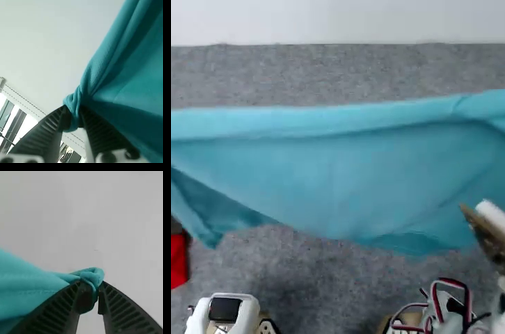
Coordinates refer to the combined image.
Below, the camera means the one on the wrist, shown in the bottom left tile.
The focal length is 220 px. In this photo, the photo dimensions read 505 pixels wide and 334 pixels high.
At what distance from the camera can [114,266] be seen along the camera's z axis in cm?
29.3

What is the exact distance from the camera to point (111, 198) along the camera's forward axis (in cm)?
29.6

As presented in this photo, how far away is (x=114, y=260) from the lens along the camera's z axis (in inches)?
11.56

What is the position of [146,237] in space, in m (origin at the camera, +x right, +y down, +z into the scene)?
(0.094, -0.022, 0.301)

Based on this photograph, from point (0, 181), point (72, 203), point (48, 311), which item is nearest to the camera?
point (48, 311)

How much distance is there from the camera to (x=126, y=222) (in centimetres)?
29.8

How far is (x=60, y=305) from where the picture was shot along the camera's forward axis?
0.343 feet

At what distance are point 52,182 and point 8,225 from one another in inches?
2.93

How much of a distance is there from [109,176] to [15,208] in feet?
0.427

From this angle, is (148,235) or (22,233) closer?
(22,233)

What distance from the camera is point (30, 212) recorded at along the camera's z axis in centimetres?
26.8

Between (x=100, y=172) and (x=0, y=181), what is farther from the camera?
(x=100, y=172)

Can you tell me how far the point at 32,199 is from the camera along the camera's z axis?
268mm

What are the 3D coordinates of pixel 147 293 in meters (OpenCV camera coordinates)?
(0.094, 0.058, 0.300)

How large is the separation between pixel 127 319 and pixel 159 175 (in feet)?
0.902

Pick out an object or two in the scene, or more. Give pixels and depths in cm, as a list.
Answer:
- pale wall (152, 202): 30.5 cm

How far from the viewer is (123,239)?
29.6 centimetres

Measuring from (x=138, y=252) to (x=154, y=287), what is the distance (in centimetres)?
5.6
